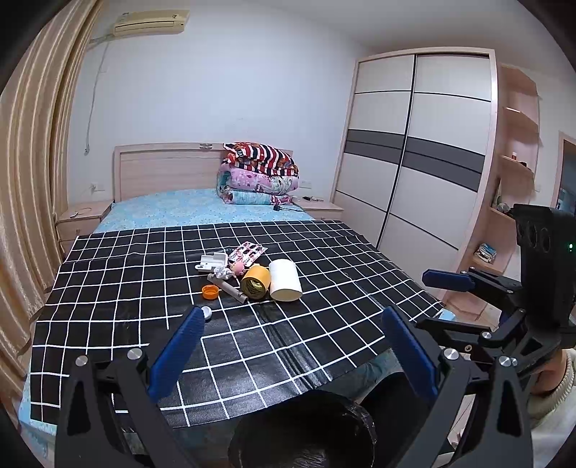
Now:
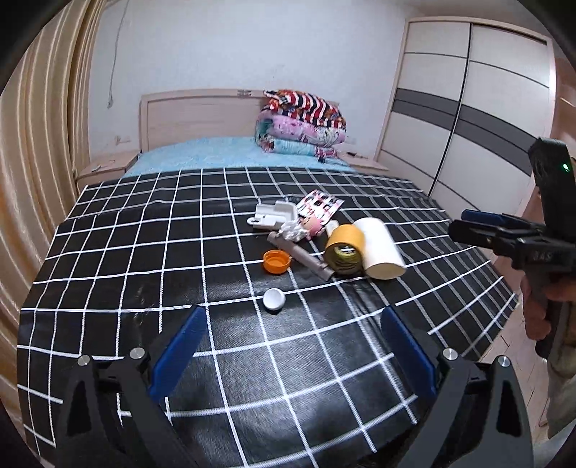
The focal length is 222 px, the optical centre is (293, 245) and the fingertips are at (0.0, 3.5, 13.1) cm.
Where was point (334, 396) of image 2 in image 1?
[240, 369]
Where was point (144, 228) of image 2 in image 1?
[126, 271]
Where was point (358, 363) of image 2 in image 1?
[258, 351]
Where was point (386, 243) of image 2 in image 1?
[292, 276]
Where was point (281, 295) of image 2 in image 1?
[210, 311]
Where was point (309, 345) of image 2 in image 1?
[226, 339]
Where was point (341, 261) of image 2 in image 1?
[251, 290]
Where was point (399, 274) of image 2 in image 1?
[298, 297]
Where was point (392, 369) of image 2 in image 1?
[283, 356]
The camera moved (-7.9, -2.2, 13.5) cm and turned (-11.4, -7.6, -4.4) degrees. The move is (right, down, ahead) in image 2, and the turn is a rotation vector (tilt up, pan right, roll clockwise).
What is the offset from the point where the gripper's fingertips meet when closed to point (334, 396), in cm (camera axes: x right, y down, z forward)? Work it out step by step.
In image 1: (240, 369)
Lens distortion: too large to triangulate
Estimated depth ≈ 15.0 cm
Right of the camera ≈ 3.3 cm
Down from the camera ≈ 12.5 cm
Offset = (right, down, depth) − fingertips = (3.3, 12.5, 15.0) − (0.0, 3.5, 13.1) = (3.3, 9.0, 1.9) cm
Would the fingertips close on that exact spot? no
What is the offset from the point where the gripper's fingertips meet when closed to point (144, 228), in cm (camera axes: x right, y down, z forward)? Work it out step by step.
In image 1: (126, 271)
Lens distortion: too large to triangulate
Estimated depth ≈ 26.1 cm
Right of the camera ≈ -21.1 cm
Down from the camera ≈ -2.5 cm
Offset = (right, down, depth) − fingertips = (-21.1, -2.5, 26.1) − (0.0, 3.5, 13.1) = (-21.1, -6.0, 13.0) cm
Would the fingertips close on that exact spot? no
